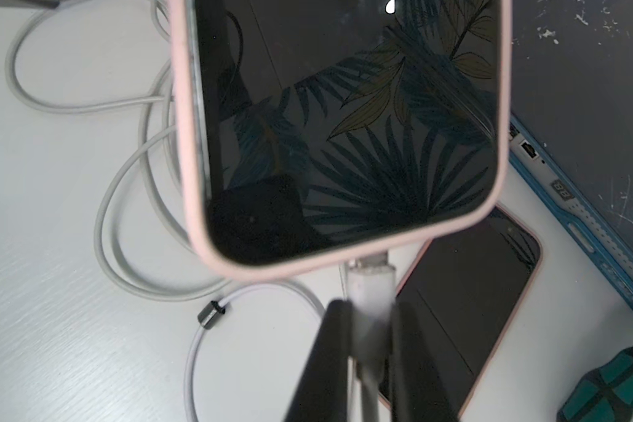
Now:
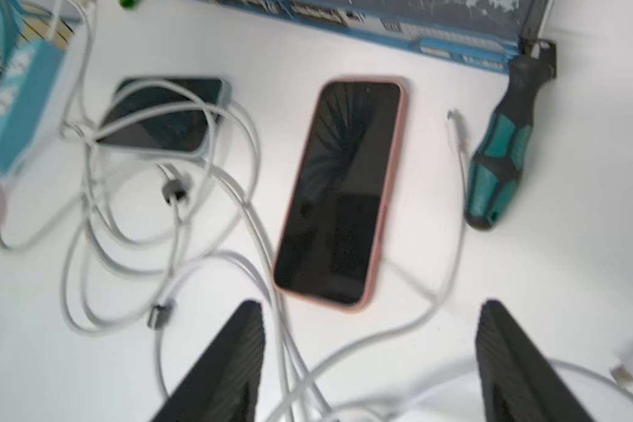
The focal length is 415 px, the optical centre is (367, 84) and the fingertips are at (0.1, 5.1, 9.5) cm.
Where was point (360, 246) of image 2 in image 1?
[453, 389]
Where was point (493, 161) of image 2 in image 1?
[617, 402]
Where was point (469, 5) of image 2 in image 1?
out of view
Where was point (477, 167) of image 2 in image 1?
[600, 395]
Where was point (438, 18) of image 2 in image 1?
[620, 231]
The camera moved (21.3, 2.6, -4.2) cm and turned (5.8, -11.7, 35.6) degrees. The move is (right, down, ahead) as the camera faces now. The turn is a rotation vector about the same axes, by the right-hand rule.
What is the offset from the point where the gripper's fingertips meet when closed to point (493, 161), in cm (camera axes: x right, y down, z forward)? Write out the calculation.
In image 1: (617, 402)
Lens distortion: small
Corrected for the turn = (617, 402) rotated by (-5.8, 11.7, -35.6) degrees = (985, 247)
Disparity in x = 985 − 493 = 492 px
Pixels from centre = 985 − 367 = 618 px
Depth = (focal length × move right − pixels from centre × move ahead) ÷ disparity = (415 × 21.3 − 618 × (-4.2)) ÷ 492 = (8839.5 − (-2595.6)) ÷ 492 = 11435.1 ÷ 492 = 23.2 cm
Right of the camera ≈ 7.0 cm
Down from the camera ≈ 4.0 cm
From the fingertips = (right, down, depth) − fingertips = (7.0, 4.0, 23.2) − (0.1, 5.1, 9.5) = (6.9, -1.1, 13.7) cm
Would closing now pinch that exact spot? no
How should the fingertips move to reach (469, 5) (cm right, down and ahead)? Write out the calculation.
In image 1: out of view, so can't triangulate
Depth by eye ≈ 27.6 cm
Right of the camera ≈ 6.8 cm
Down from the camera ≈ -4.9 cm
From the fingertips = (right, down, depth) − fingertips = (6.8, -4.9, 27.6) − (0.1, 5.1, 9.5) = (6.7, -10.0, 18.1) cm
Would closing now pinch that exact spot? no
